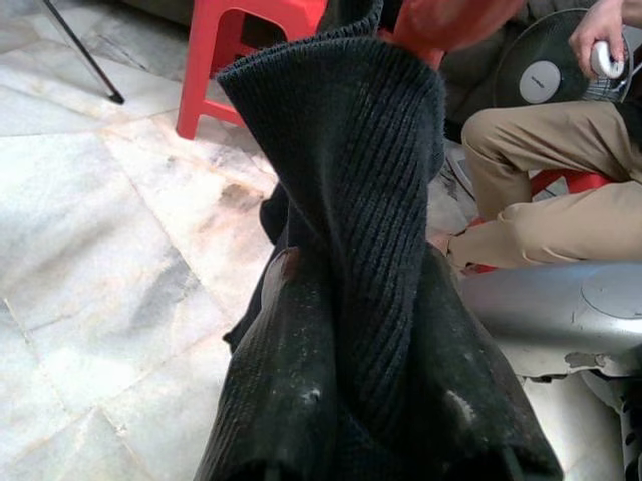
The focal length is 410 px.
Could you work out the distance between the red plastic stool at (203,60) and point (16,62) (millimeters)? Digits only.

572

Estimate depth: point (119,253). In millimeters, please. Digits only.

887

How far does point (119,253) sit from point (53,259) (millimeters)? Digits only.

125

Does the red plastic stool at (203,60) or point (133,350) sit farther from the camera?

red plastic stool at (203,60)

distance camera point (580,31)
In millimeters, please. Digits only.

775

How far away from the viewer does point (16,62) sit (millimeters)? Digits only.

1098

